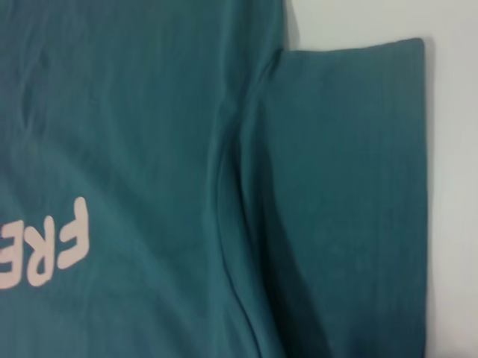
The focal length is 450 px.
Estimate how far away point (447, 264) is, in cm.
19.1
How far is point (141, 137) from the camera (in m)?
0.314
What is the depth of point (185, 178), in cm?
28.1
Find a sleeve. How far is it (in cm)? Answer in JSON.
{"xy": [339, 113], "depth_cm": 23.5}
